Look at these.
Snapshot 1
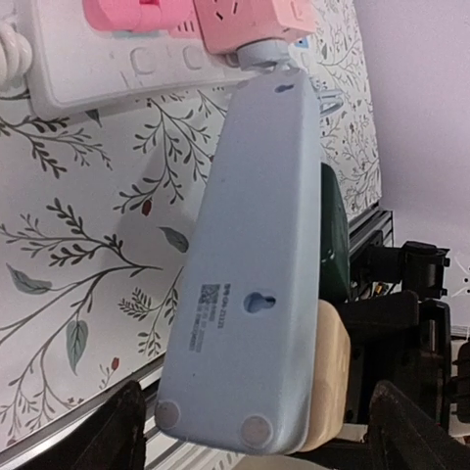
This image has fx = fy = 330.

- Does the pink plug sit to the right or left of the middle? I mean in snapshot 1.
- left
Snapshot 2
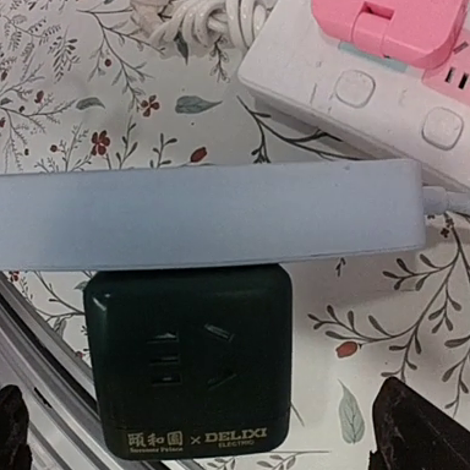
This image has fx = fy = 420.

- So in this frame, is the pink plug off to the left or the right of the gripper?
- right
